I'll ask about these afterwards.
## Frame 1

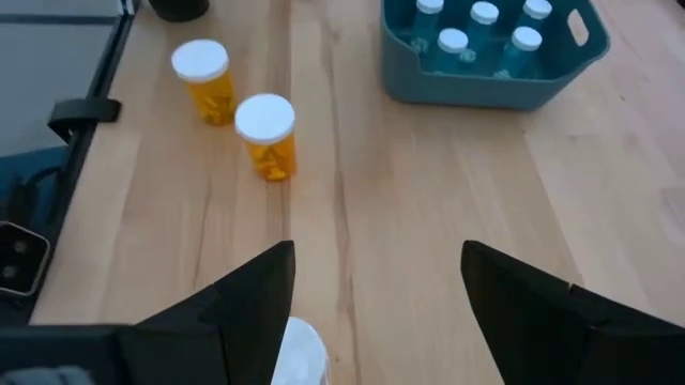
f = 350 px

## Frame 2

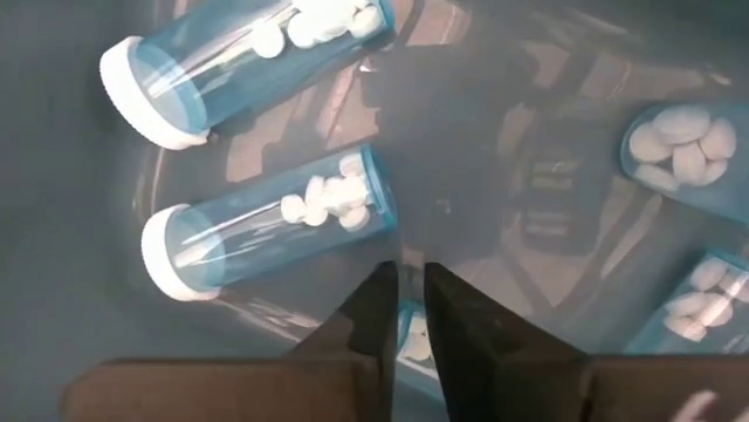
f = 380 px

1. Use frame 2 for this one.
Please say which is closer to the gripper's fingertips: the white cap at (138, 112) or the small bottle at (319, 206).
small bottle
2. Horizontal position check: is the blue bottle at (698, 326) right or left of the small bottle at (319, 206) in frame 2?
right
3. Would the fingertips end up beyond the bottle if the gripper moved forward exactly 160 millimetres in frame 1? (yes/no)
No.
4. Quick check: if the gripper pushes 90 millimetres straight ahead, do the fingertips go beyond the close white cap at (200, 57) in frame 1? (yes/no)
No.
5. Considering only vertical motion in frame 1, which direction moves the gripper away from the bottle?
down
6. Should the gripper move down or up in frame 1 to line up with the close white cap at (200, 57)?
up
